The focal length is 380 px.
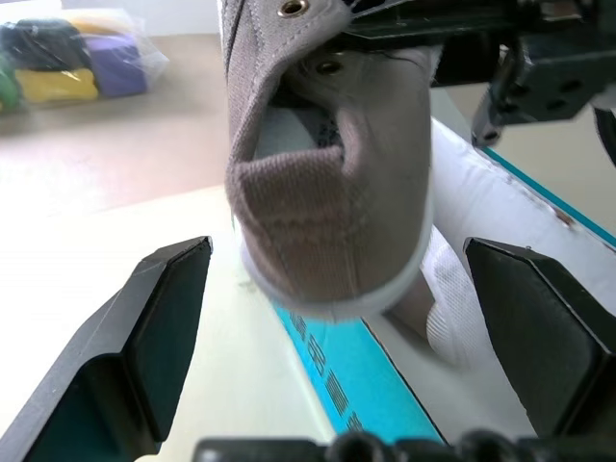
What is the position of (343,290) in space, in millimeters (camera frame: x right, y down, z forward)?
(7, 11, 71)

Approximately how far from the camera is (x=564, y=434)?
65 mm

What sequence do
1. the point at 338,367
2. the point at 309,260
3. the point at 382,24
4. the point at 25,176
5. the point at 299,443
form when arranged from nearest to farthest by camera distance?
the point at 299,443
the point at 309,260
the point at 382,24
the point at 338,367
the point at 25,176

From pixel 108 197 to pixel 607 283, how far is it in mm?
264

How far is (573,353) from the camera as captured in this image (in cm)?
6.4

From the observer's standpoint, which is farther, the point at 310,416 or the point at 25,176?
the point at 25,176

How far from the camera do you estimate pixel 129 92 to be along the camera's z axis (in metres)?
0.336

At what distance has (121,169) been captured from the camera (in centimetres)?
25.9

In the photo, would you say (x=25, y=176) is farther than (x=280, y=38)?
Yes

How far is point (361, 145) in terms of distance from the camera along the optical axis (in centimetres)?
7.3

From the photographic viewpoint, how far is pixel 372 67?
9.0 centimetres

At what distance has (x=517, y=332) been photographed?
0.080 m

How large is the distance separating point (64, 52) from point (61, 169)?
0.375ft

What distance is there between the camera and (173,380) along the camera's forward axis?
7.6 centimetres

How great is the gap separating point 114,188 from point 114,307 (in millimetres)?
203

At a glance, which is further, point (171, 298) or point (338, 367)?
point (338, 367)

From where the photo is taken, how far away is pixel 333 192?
6.7 centimetres

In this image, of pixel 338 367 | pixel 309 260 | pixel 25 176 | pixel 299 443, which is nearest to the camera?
pixel 299 443

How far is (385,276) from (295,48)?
5.2cm

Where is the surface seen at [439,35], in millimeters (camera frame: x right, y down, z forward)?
(34, -51, 96)

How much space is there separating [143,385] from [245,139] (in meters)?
0.049

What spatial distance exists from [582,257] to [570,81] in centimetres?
8.7

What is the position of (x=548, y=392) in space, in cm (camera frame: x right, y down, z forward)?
(4.5, 3.0, 7.0)
